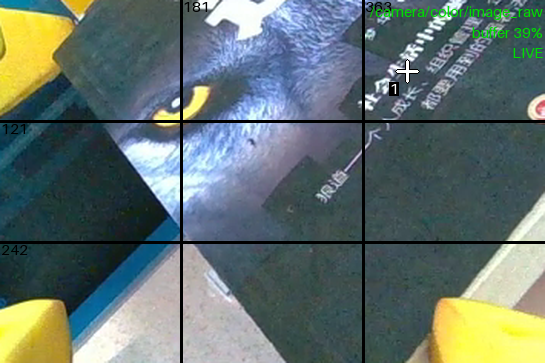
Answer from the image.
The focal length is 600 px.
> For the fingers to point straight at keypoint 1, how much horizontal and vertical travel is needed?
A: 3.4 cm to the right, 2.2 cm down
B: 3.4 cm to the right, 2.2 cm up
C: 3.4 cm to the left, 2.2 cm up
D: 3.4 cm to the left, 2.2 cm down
B: 3.4 cm to the right, 2.2 cm up
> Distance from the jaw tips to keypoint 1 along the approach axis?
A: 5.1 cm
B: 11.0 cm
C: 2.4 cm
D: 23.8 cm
A: 5.1 cm
